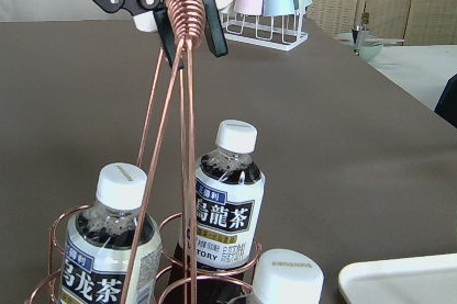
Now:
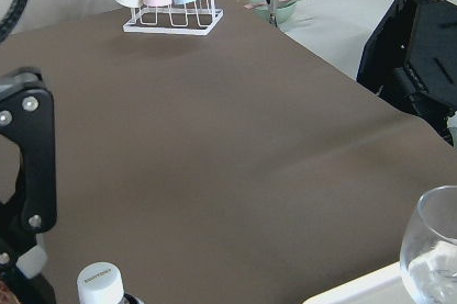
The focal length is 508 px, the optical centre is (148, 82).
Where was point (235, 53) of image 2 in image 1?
[314, 69]
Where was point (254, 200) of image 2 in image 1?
[313, 182]
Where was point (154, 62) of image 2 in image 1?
[233, 62]
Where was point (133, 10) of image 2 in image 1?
[221, 18]
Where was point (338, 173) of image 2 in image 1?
[402, 178]
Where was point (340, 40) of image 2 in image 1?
[421, 86]
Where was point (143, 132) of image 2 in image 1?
[214, 111]
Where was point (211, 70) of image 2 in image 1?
[288, 78]
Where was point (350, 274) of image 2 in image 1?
[400, 257]
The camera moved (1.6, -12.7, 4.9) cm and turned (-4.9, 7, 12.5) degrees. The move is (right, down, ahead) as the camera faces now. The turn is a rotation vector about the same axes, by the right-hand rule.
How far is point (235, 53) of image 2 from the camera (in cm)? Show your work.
Match in image 1: (314, 69)
Lens distortion: small
With the camera's turn undone = (314, 69) rotated by (4.9, -7, -12.5) degrees = (238, -2)
Shift in y = -2 - 53 = -55 px
Pixels from centre = -2 - 82 = -84 px
Depth = (focal length · move down - pixels from centre · move ahead) / shift = (508 · (-12.7) - (-84) · 4.9) / (-55) = (-6451.6 - (-411.6)) / (-55) = -6040 / (-55) = 109.8 cm
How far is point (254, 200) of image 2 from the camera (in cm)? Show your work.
Match in image 1: (313, 182)
Lens distortion: small
With the camera's turn undone = (313, 182) rotated by (4.9, -7, -12.5) degrees = (258, 106)
Shift in y = 106 - 200 = -94 px
Pixels from centre = 106 - 82 = 24 px
Depth = (focal length · move down - pixels from centre · move ahead) / shift = (508 · (-12.7) - 24 · 4.9) / (-94) = (-6451.6 - 117.6) / (-94) = -6569.2 / (-94) = 69.9 cm
